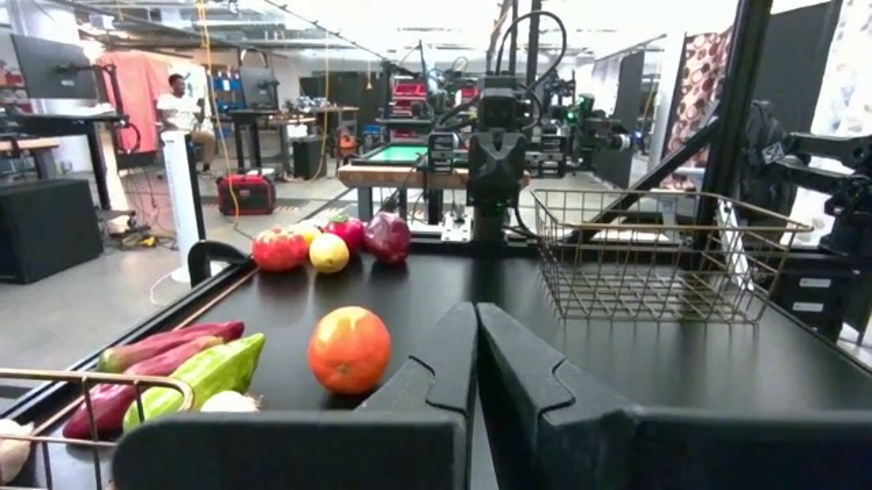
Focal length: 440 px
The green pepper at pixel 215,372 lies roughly 12.2in from the fingertips.
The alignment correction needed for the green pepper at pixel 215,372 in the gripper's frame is 7.4in left and 6.1in down.
